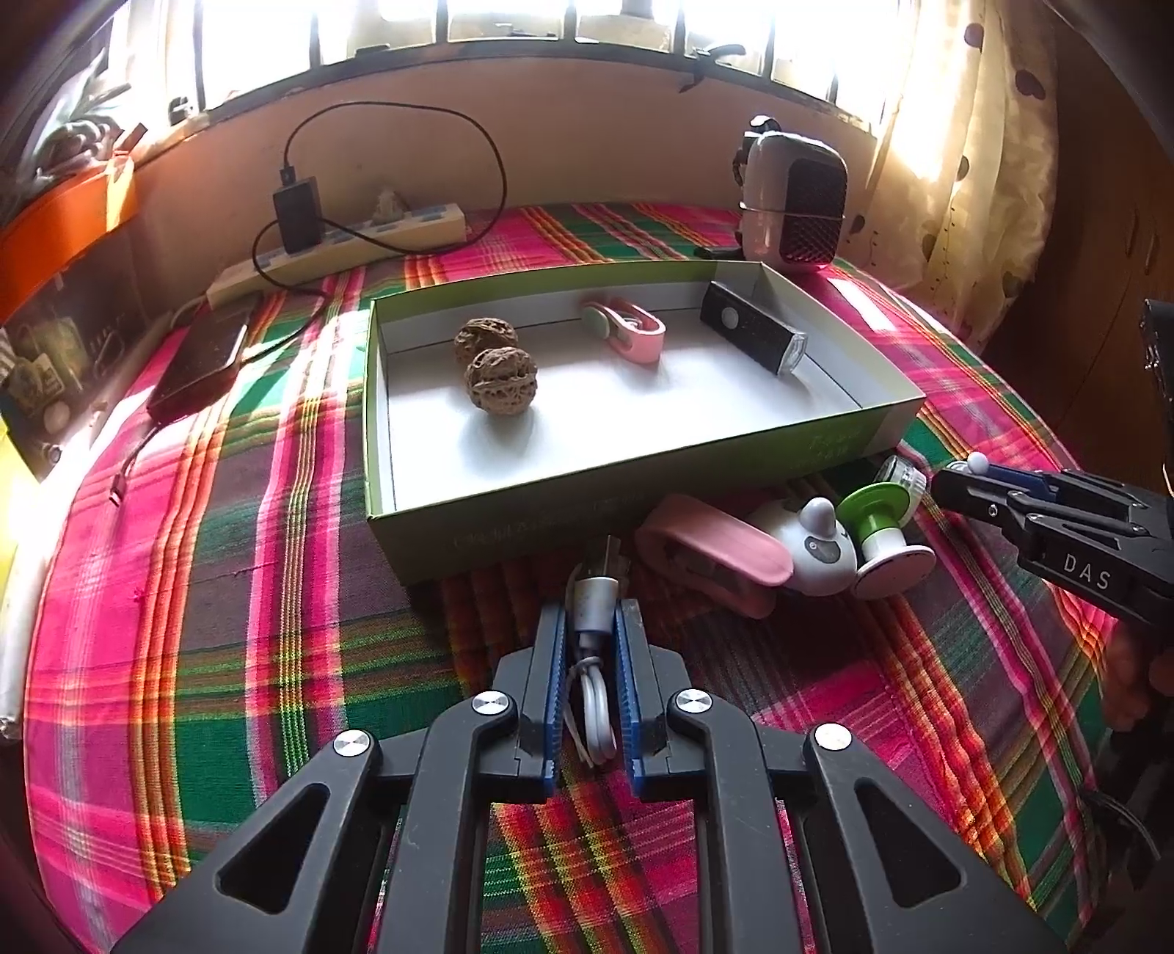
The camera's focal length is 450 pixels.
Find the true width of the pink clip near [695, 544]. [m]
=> 0.026 metres
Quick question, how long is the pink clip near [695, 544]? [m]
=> 0.044 metres
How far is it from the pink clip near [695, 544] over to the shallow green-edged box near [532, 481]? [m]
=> 0.050 metres
